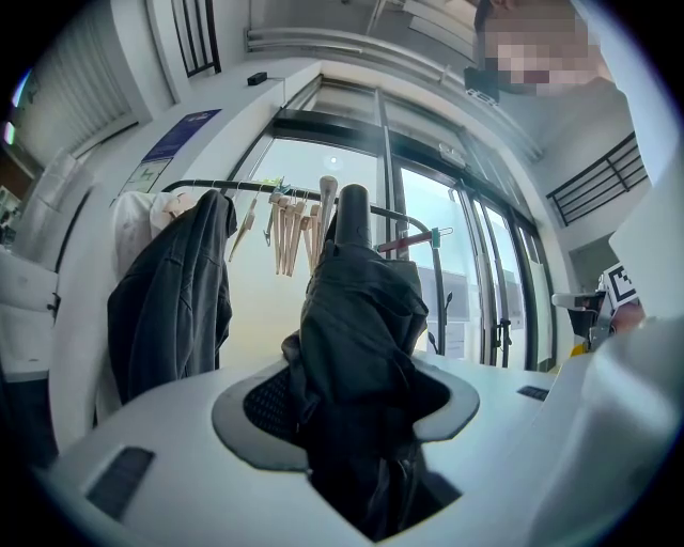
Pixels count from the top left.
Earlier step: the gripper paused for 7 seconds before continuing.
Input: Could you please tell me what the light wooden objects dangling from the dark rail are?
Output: They are wooden clothes hangers.
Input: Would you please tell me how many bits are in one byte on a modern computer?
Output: Eight bits
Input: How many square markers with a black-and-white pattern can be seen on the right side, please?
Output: There is one black-and-white square marker.
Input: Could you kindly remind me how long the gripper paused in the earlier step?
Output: 7 seconds
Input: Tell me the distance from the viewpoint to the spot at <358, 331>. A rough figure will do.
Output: 83 mm
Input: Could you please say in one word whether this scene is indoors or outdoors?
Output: Indoors
